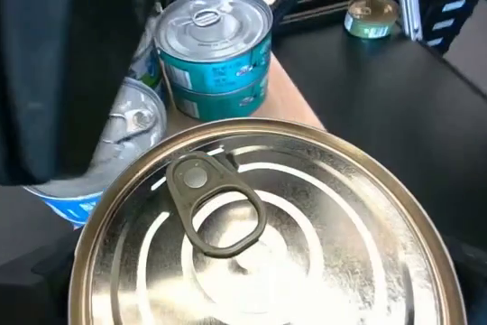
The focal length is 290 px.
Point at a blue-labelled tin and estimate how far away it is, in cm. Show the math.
Pixel: (213, 32)
Edge pixels: (157, 46), (270, 46)
Apparent size = 270 - 157 = 113 px
True size ~ 7.9 cm
Distance = focal length * true size / apparent size = 290 * 7.9 / 113 = 20.3 cm
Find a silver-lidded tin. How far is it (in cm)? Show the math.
Pixel: (191, 240)
Edge pixels: (89, 222), (430, 222)
Apparent size = 430 - 89 = 341 px
True size ~ 9.0 cm
Distance = focal length * true size / apparent size = 290 * 9.0 / 341 = 7.7 cm
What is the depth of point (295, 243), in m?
0.083
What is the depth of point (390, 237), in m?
0.080
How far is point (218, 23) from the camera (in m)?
0.211
